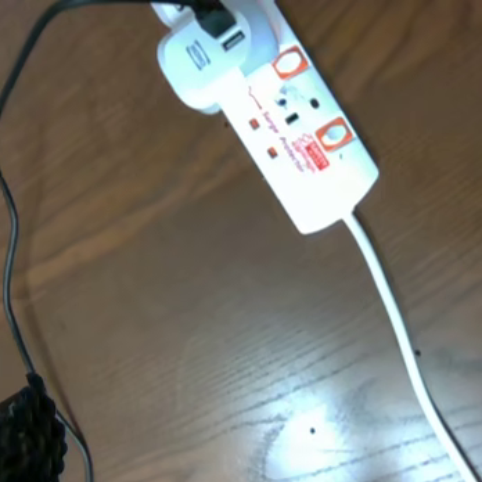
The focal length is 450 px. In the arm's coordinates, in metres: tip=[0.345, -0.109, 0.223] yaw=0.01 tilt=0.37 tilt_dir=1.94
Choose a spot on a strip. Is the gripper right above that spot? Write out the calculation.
Strip: pixel (283, 114)
Going straight down, the gripper lands at: (310, 269)
Error right in the picture ~ -0.017 m
Error up in the picture ~ 0.104 m
Picture right, in the arm's axes = (cos(yaw), sin(yaw)) = (cos(0.01), sin(0.01)) = (1.000, 0.010)
Picture up, in the arm's axes = (-sin(yaw), cos(yaw)) = (-0.010, 1.000)
Move = error right * picture right + error up * picture up = -0.017 * (1.000, 0.010) + 0.104 * (-0.010, 1.000) = (-0.018, 0.104) m
Goal = tip + move = (0.345, -0.109) + (-0.018, 0.104) = (0.327, -0.005) m
Length of the move = sqrt((-0.018)**2 + 0.104**2) = 0.106 m
Lined up (within 0.02 m)? 0.106 >= 0.02, so no
